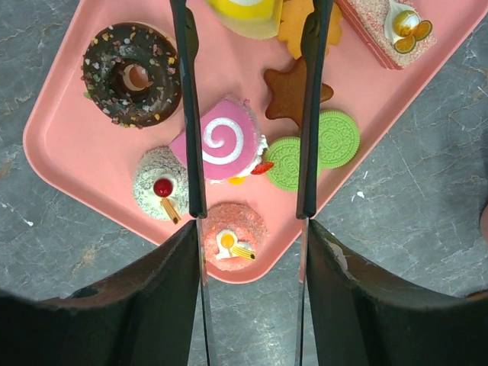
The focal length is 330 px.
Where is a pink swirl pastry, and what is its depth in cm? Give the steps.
Pixel: (234, 144)
Edge pixels: (231, 97), (236, 176)
Apparent size = √((236 - 231)² + (176 - 97)²) = 79 px
Real size ≈ 5.4 cm
Depth = focal length × real size / apparent size = 330 × 5.4 / 79 = 22.6 cm
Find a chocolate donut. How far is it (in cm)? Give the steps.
Pixel: (129, 46)
Edge pixels: (126, 22), (135, 126)
Apparent size = √((135 - 126)² + (126 - 22)²) = 104 px
Real size ≈ 6.3 cm
Depth = focal length × real size / apparent size = 330 × 6.3 / 104 = 20.0 cm
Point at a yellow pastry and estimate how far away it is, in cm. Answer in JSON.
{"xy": [293, 20], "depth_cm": 21.1}
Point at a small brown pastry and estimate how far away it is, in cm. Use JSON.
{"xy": [286, 83], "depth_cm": 22.9}
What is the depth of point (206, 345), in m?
0.327
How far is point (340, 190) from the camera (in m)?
0.273
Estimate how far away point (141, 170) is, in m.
0.238
